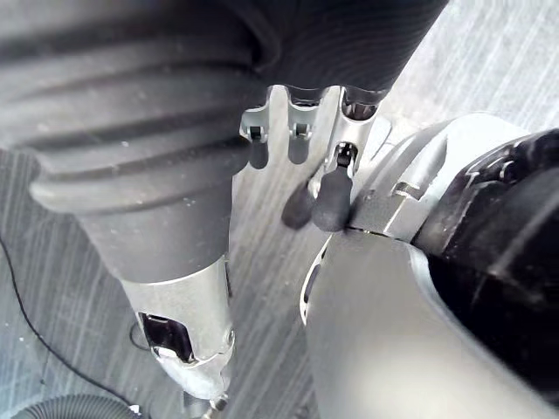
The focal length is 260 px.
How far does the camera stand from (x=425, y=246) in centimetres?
9.1

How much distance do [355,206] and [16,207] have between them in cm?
95.5

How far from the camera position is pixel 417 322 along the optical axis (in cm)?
6.7

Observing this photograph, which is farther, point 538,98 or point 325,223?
point 538,98

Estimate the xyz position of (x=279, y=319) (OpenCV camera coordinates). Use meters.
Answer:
(0.017, 0.256, 0.682)

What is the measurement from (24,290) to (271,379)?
0.765 meters

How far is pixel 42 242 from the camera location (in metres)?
0.735

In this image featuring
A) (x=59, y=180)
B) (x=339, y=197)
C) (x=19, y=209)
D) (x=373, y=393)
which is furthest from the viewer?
(x=19, y=209)

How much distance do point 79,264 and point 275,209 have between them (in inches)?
22.37

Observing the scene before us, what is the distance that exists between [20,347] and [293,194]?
38.57 inches

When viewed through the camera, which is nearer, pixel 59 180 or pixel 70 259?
pixel 59 180

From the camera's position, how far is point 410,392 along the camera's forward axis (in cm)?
6.0

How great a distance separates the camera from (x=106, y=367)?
78.9cm

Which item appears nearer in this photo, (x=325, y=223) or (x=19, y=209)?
(x=325, y=223)

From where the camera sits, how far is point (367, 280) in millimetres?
93

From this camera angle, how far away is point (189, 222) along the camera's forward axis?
1.98 inches

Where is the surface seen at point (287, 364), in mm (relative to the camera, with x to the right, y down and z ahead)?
(41, 385, 705)

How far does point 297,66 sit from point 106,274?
32.66 inches

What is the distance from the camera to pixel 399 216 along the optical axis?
9.8cm

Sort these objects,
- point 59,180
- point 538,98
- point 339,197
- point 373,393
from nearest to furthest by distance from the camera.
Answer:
point 59,180
point 373,393
point 339,197
point 538,98

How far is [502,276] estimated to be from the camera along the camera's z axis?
6.4 centimetres

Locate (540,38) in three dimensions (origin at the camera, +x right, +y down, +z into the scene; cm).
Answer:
(52.1, -35.2, 49.8)
